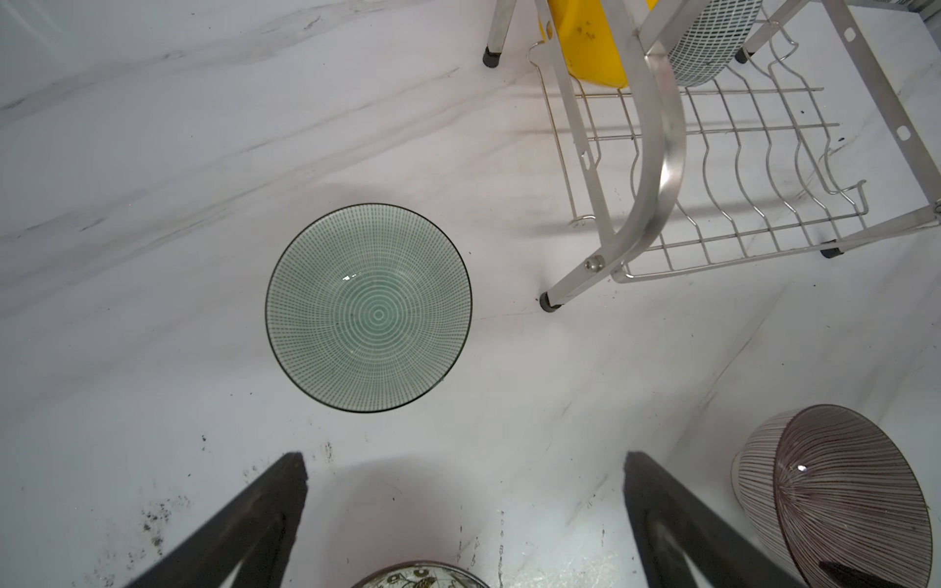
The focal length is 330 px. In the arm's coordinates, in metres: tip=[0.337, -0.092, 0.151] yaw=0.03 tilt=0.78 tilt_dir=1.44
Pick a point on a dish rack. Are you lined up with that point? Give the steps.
Dish rack: pixel (762, 203)
Spot straight below the gripper: (431, 428)
Gap right in the image: about 0.332 m
Gap up in the image: about 0.191 m
Image right, in the arm's axes = (cos(yaw), sin(yaw)) = (cos(0.03), sin(0.03)) = (1.000, 0.030)
Image up, in the arm's axes = (-sin(yaw), cos(yaw)) = (-0.030, 1.000)
Move = gap right * image right + gap up * image up = 0.332 * (1.000, 0.030) + 0.191 * (-0.030, 1.000) = (0.326, 0.201) m
New position = tip + move = (0.337, -0.092) + (0.326, 0.201) = (0.663, 0.109) m
Distance to move = sqrt(0.326^2 + 0.201^2) = 0.383 m
Lined up (within 0.02 m)? 0.383 >= 0.02, so no
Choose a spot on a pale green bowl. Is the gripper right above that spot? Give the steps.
Pale green bowl: pixel (367, 305)
Spot straight below the gripper: (431, 428)
Gap right in the image: about -0.046 m
Gap up in the image: about 0.077 m
Image right, in the arm's axes = (cos(yaw), sin(yaw)) = (cos(0.03), sin(0.03)) = (1.000, 0.030)
Image up, in the arm's axes = (-sin(yaw), cos(yaw)) = (-0.030, 1.000)
Move = gap right * image right + gap up * image up = -0.046 * (1.000, 0.030) + 0.077 * (-0.030, 1.000) = (-0.048, 0.076) m
New position = tip + move = (0.337, -0.092) + (-0.048, 0.076) = (0.289, -0.016) m
Distance to move = sqrt((-0.048)^2 + 0.076^2) = 0.090 m
Lined up (within 0.02 m)? 0.090 >= 0.02, so no
